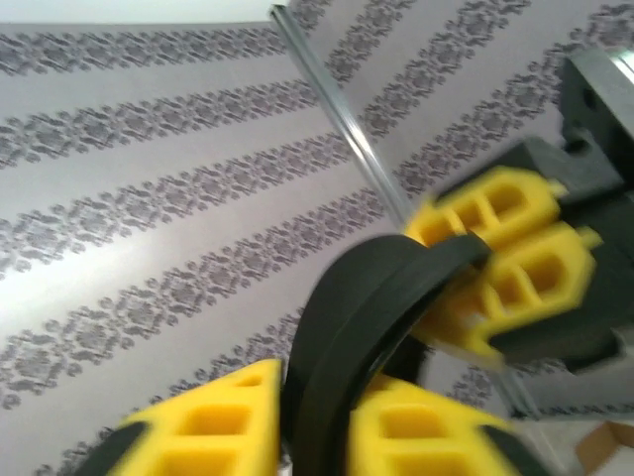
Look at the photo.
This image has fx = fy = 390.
Operator: camera to point <535, 81> distance pls
Options: 0.967m | 0.558m
Robot: 0.558m
Operator: farther from camera: point <523, 66> or point <116, 338>?
Options: point <523, 66> | point <116, 338>
Robot: point <523, 66>
Operator: What depth would a depth sensor at the camera report for point <346, 397>?
Options: 0.073m | 0.012m | 0.022m | 0.040m
Robot: 0.073m
Operator: how far away is point <632, 236> from the camera in this shot
Options: 0.187m | 0.096m | 0.049m | 0.367m
Robot: 0.096m
Operator: Depth estimate for point <157, 101>, please.
Options: 0.887m | 0.626m
Robot: 0.626m
